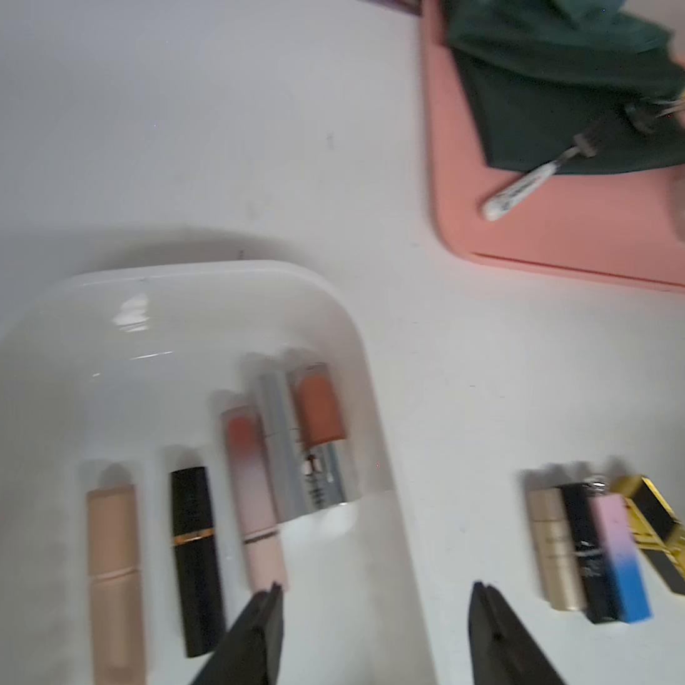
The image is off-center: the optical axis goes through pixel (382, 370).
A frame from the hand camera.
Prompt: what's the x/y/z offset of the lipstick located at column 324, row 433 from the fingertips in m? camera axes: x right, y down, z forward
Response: (-0.029, -0.016, 0.135)

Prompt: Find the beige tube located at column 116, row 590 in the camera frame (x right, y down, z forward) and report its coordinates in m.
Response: (-0.116, 0.093, 0.187)

